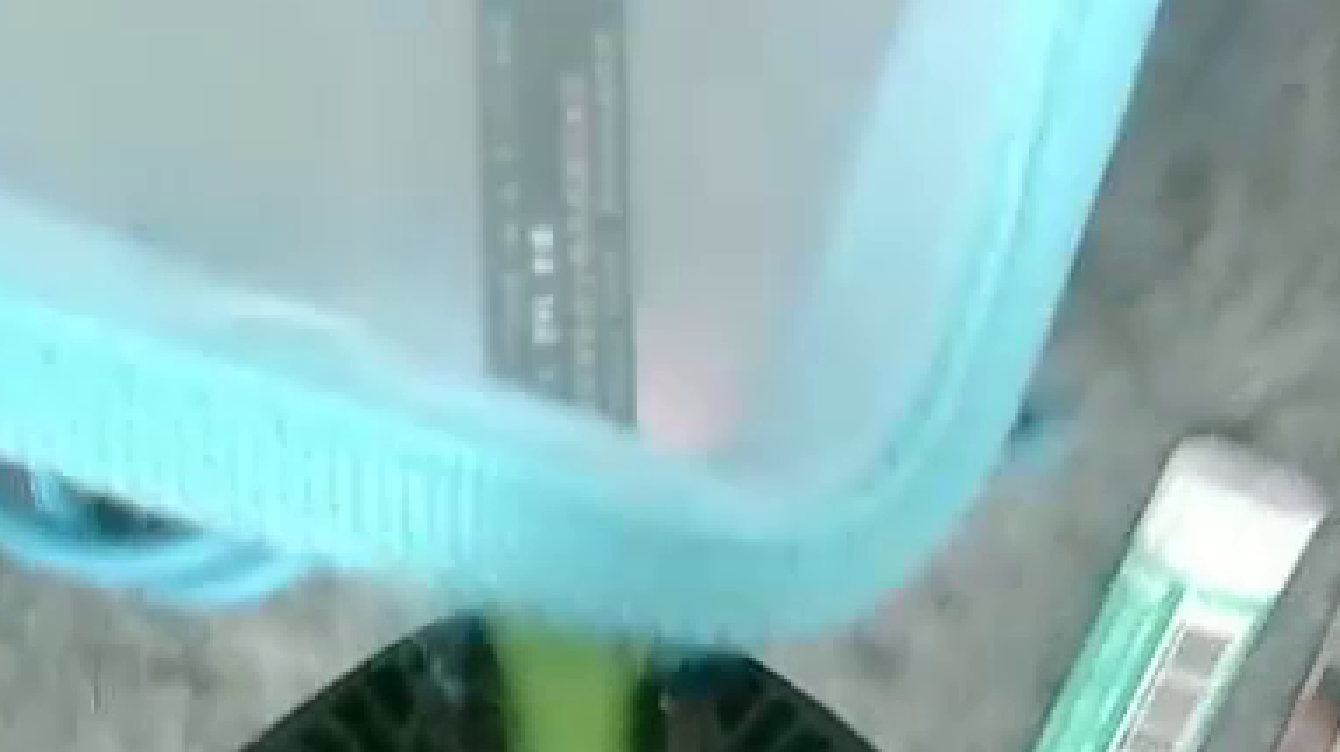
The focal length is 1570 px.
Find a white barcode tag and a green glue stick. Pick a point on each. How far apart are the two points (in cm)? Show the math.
White barcode tag: pixel (1166, 715), depth ≈ 20.4 cm
Green glue stick: pixel (1222, 533), depth ≈ 19.5 cm
Difference across the image ≈ 2.5 cm
Depth difference = 20.4 - 19.5 = 0.9 cm
Total distance = √(difference across the image² + depth difference²) = √(2.5² + 0.9²) = 2.7 cm
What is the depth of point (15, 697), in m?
0.224
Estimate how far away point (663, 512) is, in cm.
11.6
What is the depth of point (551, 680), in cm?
12.5
